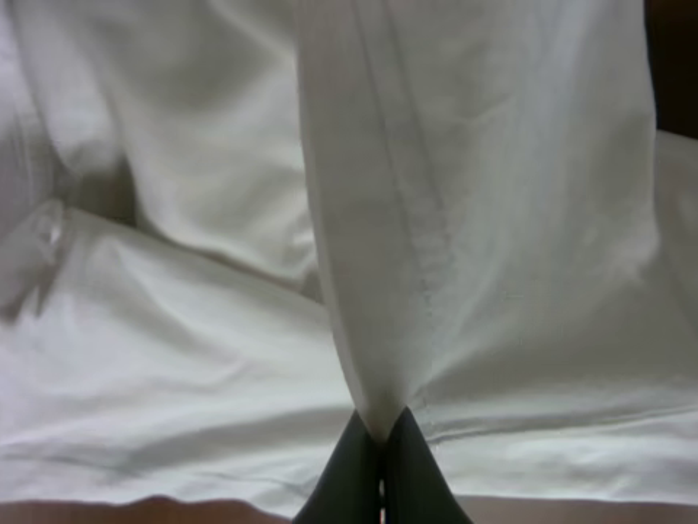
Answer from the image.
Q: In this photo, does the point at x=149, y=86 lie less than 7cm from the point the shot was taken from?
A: Nope.
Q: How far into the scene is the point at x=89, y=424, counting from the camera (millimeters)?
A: Around 200mm.
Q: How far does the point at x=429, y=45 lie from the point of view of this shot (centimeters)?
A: It's about 13.4cm away.
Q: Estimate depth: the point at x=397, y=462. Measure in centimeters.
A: It's 6.9cm away.
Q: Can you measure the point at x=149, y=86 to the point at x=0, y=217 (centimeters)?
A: About 6.7cm.
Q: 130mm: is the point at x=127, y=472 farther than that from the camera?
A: Yep.
